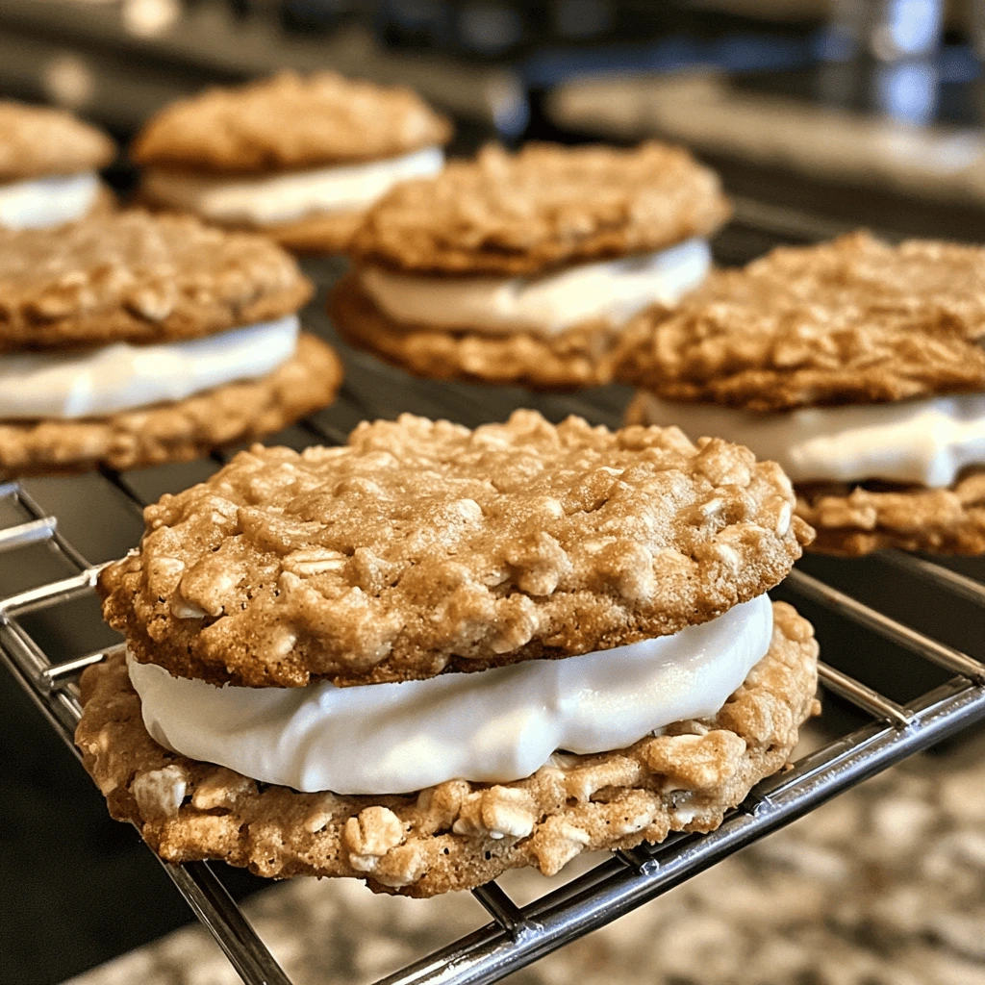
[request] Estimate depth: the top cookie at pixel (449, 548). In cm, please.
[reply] 21.8 cm
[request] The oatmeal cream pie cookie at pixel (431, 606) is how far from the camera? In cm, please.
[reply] 21.0 cm
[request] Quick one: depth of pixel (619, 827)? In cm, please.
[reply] 21.3 cm
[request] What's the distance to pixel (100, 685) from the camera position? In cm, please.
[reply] 23.9 cm
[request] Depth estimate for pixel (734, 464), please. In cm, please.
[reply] 23.6 cm
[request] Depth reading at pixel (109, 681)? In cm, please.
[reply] 24.0 cm
